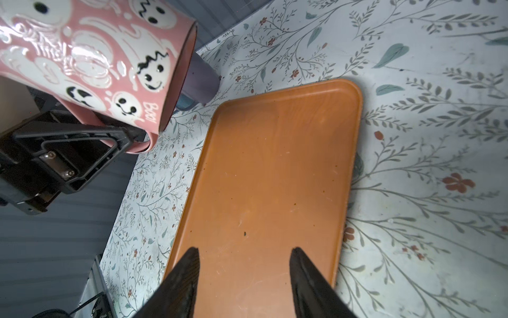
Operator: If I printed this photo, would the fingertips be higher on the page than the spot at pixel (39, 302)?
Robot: yes
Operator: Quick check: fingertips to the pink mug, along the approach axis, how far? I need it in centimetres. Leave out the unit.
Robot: 5.3
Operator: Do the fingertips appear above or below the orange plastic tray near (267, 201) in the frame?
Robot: below
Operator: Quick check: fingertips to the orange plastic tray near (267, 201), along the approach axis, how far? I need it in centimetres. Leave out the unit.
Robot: 12.3
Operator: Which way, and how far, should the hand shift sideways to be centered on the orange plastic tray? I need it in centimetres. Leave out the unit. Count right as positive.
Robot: 3.1
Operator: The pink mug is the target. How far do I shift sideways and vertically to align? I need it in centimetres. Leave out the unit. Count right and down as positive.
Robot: -7.8, -9.0
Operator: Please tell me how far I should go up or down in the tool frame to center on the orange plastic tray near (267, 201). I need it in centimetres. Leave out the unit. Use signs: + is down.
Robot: 7.1
